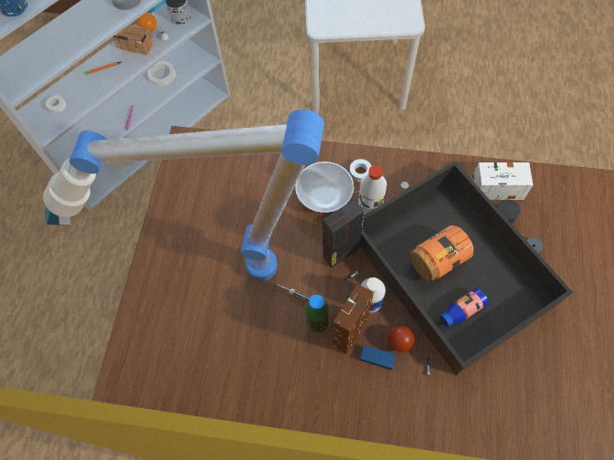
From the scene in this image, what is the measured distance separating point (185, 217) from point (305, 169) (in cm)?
32.2

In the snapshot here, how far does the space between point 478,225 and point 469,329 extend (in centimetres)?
26.1

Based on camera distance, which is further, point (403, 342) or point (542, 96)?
point (542, 96)

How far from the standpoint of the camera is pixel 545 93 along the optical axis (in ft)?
8.430

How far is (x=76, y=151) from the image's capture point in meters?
1.067

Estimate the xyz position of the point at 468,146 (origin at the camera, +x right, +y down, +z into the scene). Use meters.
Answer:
(0.682, -0.353, 2.461)

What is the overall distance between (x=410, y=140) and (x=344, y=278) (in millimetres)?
1282

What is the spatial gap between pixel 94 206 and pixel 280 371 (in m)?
1.431

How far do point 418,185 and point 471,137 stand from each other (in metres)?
1.220

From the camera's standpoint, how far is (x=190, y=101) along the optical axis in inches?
101.85

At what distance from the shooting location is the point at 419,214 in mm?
1426

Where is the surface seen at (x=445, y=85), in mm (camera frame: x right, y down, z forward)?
(620, -648, 2604)

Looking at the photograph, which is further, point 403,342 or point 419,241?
point 419,241

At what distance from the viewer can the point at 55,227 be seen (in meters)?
2.345

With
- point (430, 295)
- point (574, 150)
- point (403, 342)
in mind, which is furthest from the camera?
point (574, 150)

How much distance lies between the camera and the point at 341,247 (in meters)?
1.304

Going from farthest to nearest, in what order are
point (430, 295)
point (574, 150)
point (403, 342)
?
point (574, 150) > point (430, 295) > point (403, 342)

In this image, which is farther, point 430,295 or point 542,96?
point 542,96

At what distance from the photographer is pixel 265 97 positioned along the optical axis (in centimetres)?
260.2

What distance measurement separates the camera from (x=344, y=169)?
1445 millimetres

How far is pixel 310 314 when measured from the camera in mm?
1212

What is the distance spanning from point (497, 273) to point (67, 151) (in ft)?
5.468

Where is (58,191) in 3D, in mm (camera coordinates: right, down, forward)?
(-499, -78, 1163)
